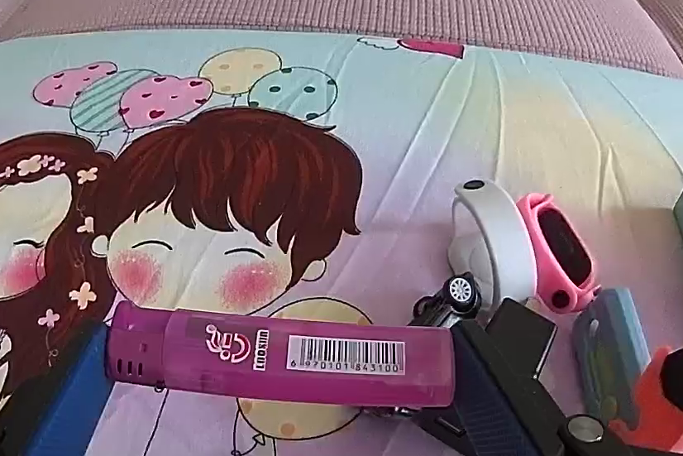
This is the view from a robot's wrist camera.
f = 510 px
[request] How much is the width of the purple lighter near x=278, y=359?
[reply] 0.018 m
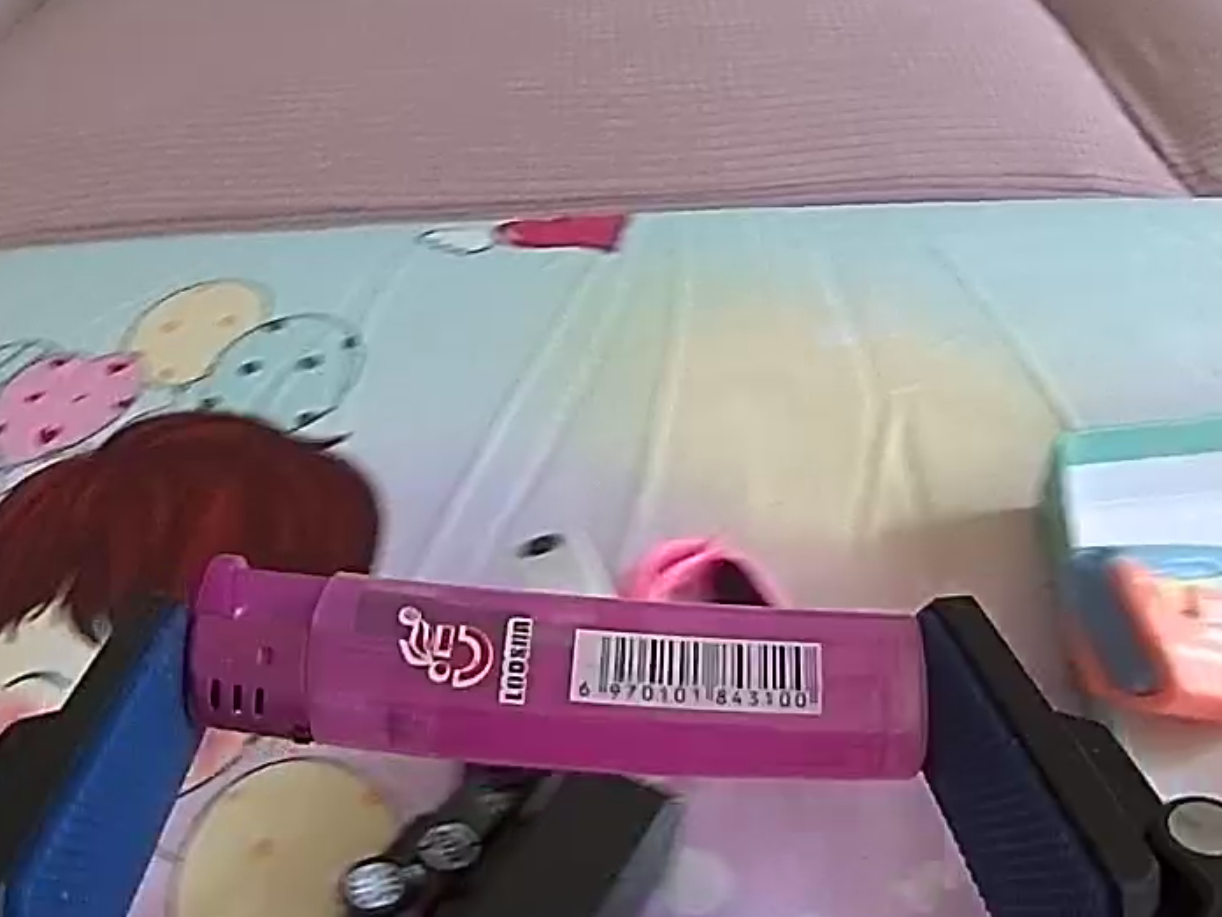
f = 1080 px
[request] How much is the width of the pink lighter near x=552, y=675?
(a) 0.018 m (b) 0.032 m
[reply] a
